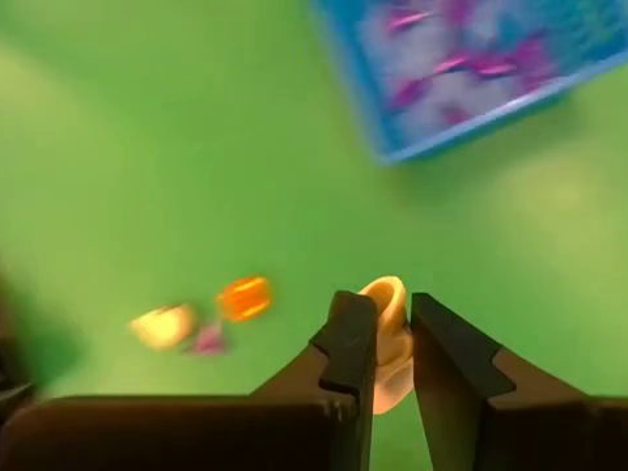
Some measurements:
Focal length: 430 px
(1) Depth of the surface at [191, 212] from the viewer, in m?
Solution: 0.281 metres.
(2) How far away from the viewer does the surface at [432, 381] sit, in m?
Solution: 0.080 metres.
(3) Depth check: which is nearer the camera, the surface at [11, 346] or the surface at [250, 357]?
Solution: The surface at [250, 357].
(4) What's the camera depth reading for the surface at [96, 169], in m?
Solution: 0.314 metres.
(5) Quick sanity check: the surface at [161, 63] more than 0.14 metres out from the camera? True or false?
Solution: True.
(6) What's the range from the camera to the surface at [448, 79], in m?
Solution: 0.222 metres.
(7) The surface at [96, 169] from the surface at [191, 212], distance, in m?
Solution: 0.088 metres.
